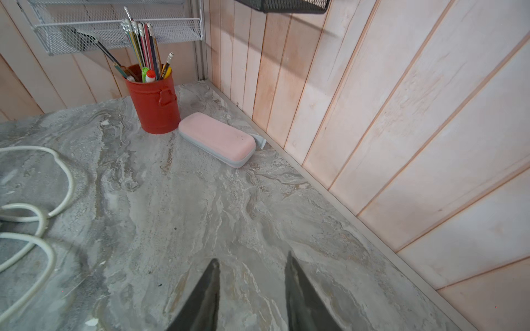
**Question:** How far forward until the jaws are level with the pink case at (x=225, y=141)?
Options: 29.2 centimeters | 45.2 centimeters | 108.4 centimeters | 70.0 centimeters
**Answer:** 29.2 centimeters

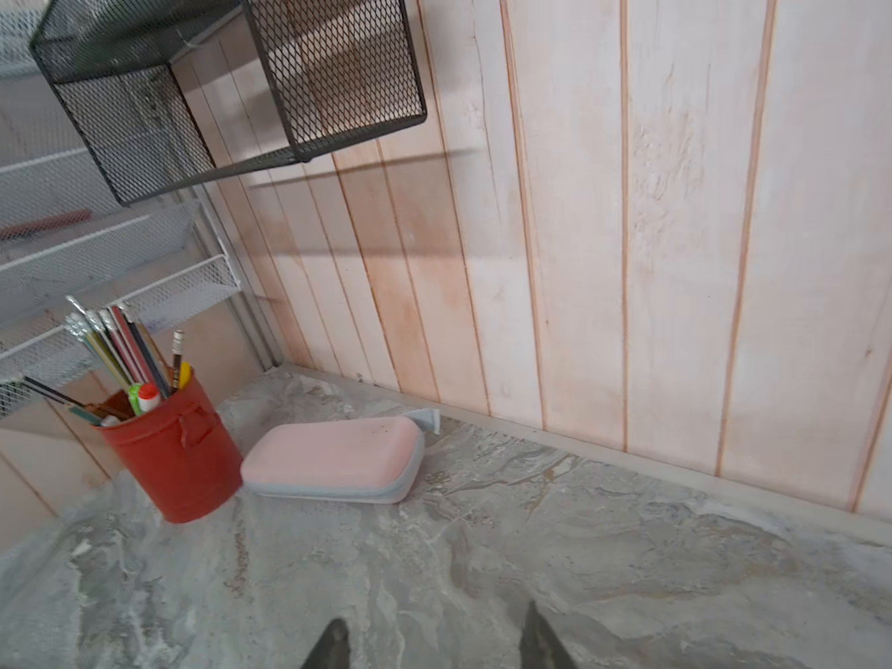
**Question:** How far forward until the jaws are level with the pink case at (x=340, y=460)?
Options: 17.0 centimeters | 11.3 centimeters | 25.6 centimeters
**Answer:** 25.6 centimeters

